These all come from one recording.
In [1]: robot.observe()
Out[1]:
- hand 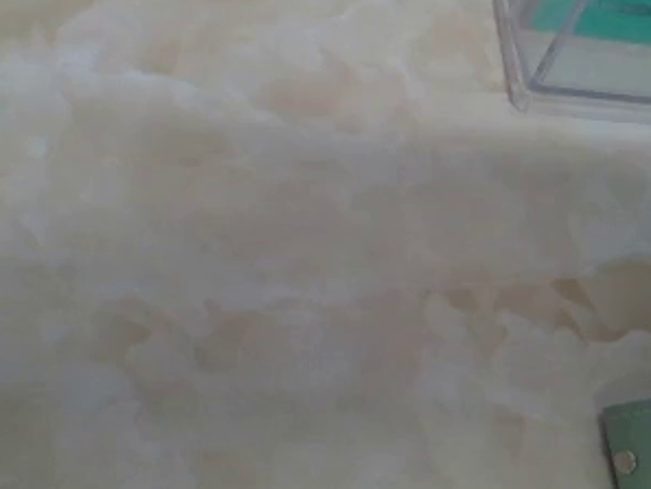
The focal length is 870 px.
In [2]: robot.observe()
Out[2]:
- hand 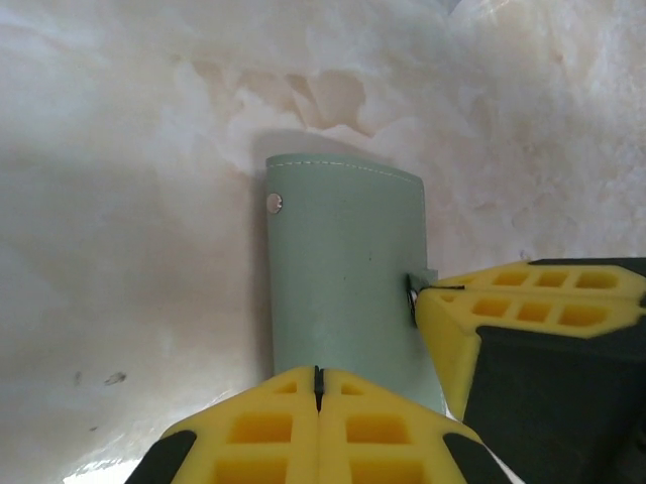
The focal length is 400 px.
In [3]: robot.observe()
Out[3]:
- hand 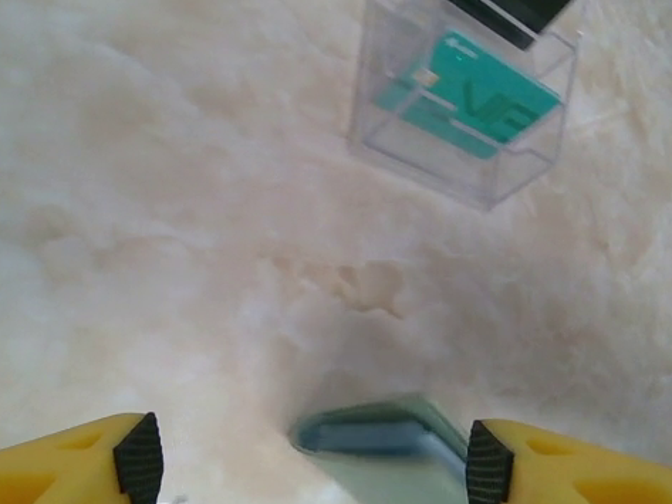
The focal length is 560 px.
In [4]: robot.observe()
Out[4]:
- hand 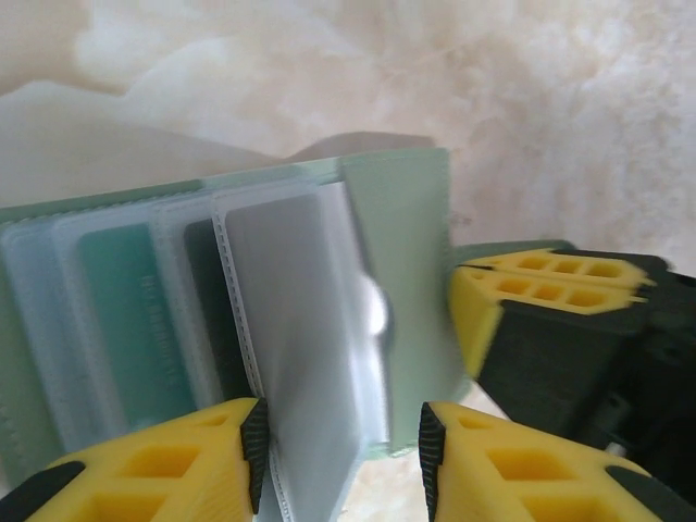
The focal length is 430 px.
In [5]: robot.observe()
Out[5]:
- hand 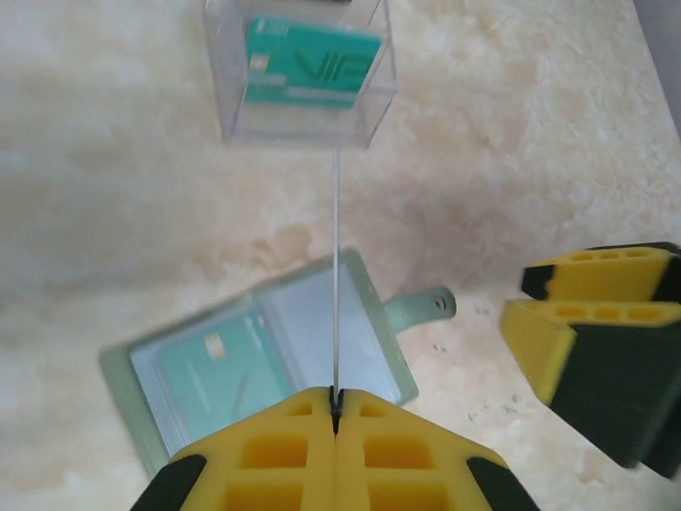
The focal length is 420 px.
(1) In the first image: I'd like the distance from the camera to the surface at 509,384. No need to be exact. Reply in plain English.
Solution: Looks like 24cm.
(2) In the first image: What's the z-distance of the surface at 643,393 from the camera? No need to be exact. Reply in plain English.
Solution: The surface at 643,393 sits about 26cm away.
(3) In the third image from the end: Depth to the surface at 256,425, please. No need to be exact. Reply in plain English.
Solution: I'd estimate 23cm.
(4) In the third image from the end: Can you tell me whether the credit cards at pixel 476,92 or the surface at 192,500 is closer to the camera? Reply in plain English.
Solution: the surface at 192,500
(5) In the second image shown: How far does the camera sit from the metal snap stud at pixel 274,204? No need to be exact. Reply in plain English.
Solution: Estimated at 13cm.
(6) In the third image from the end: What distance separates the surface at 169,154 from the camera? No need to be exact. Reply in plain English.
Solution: 22cm or so.
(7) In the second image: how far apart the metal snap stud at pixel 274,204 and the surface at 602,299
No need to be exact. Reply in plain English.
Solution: 10cm or so.
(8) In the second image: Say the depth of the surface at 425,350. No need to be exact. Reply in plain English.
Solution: It's roughly 16cm from the lens.
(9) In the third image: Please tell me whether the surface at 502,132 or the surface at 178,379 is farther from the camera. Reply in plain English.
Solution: The farther one is the surface at 502,132.
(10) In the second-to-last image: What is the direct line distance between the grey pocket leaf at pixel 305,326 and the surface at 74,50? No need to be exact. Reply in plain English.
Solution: Close to 9cm.
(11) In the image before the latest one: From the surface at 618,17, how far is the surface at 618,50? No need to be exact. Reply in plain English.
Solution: That's roughly 2cm.
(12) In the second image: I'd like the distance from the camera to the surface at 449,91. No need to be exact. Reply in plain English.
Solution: It's about 21cm away.
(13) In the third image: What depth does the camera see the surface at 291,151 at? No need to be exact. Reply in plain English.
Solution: I'd estimate 26cm.
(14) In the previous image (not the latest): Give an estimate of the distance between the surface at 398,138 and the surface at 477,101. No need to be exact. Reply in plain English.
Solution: It's about 6cm.
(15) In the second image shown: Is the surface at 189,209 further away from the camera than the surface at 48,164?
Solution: yep
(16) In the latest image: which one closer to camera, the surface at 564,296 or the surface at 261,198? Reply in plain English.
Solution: The surface at 564,296 is nearer the lens.
